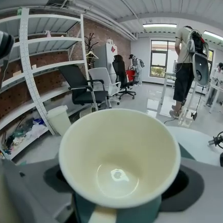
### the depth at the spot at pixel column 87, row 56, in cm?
roughly 154.9 cm

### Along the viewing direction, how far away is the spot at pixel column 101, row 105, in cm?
roughly 175.3 cm

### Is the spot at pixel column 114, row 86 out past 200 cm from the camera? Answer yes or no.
no

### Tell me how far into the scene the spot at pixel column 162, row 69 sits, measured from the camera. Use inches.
roughly 140.2 in

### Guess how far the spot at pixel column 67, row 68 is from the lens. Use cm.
roughly 102.7 cm

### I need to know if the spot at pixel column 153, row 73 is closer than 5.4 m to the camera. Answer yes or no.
yes

